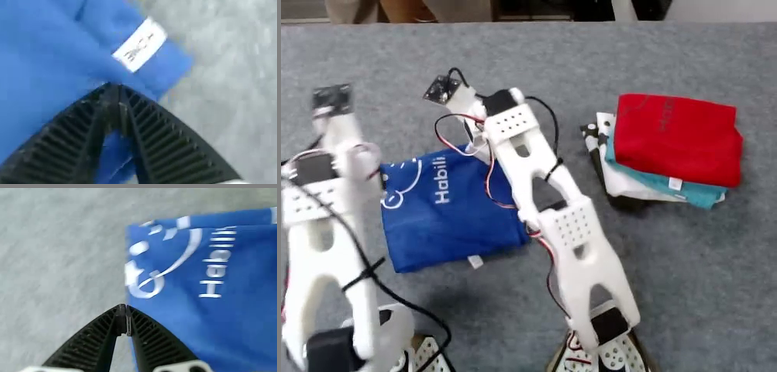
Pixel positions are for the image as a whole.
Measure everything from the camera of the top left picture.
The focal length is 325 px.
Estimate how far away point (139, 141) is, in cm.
10.0
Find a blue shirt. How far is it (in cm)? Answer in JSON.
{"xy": [1, 61], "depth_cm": 12.0}
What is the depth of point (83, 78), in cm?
12.7
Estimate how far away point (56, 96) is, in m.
0.126
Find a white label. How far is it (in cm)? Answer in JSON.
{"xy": [139, 45], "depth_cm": 12.3}
